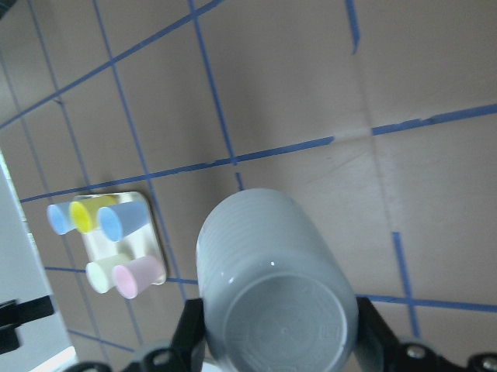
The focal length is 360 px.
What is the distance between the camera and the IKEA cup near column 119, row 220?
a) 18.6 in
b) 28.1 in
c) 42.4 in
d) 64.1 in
b
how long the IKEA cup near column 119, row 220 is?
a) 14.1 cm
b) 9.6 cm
b
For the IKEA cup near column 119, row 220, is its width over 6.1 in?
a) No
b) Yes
a
